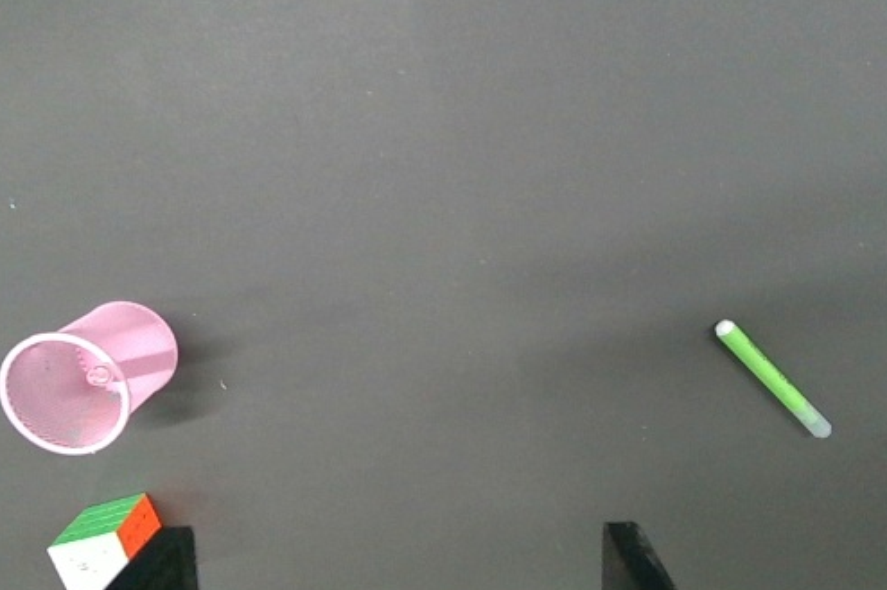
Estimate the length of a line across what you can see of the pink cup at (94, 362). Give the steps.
Real size: about 12.3 cm
Edges: (23, 434), (149, 308)
Size in pixels = sqrt((149 - 23)^2 + (434 - 308)^2) = 178 px
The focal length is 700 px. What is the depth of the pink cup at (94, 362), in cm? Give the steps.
Depth = focal length * real size / size in pixels = 700 * 12.3 / 178 = 48.4 cm
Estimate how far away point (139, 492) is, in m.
0.596
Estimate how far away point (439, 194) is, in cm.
52.2
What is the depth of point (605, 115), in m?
0.504
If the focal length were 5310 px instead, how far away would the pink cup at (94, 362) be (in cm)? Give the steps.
Depth = focal length * real size / size in pixels = 5310 * 12.3 / 178 = 366.9 cm
